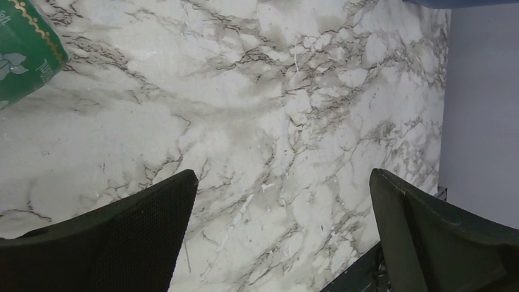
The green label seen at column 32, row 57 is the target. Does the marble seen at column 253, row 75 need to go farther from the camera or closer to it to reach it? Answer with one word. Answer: closer
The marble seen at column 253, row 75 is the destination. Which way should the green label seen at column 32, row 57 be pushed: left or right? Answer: right
